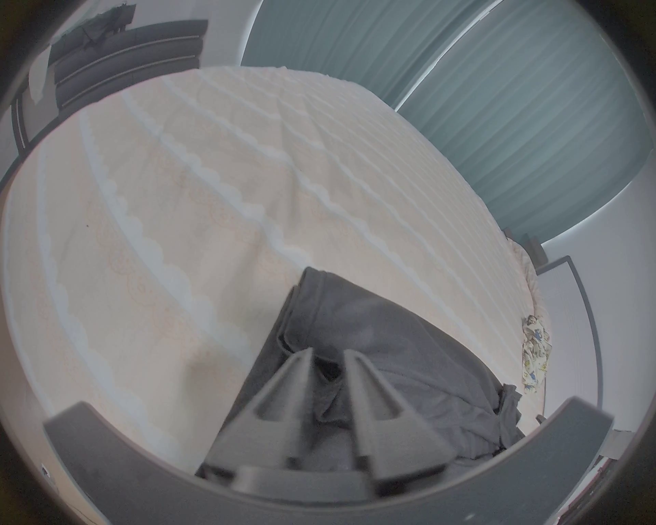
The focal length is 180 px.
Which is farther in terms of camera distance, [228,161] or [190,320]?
[228,161]

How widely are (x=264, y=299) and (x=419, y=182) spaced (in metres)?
0.41

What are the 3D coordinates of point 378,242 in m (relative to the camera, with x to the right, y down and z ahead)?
(0.056, -0.022, 0.193)

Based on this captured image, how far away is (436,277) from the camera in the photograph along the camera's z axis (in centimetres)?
22.6

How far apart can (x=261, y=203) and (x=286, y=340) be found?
11.2 cm

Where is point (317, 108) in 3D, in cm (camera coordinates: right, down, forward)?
(-2.1, -31.8, 29.6)

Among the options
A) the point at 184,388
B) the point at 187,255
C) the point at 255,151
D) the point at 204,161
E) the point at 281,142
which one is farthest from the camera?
the point at 281,142

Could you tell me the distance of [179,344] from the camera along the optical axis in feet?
0.26

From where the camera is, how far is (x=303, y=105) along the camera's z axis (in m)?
0.28

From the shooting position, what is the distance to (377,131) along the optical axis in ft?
1.30

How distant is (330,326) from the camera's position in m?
0.12

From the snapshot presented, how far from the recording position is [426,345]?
0.15 meters

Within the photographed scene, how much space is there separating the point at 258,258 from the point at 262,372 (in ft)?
0.25

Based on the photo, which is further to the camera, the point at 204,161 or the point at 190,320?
the point at 204,161

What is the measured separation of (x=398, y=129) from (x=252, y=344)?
2.572 feet

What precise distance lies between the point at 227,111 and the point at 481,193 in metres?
1.75

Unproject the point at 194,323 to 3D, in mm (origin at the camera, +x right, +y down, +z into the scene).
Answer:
(-80, 36, 88)

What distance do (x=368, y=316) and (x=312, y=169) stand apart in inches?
6.71

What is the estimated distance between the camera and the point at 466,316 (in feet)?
0.76

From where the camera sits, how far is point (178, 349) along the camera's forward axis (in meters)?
0.08

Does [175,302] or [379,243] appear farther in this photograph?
[379,243]

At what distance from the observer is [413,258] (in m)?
0.21

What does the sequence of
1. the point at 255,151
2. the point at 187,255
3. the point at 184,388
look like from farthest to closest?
the point at 255,151, the point at 187,255, the point at 184,388
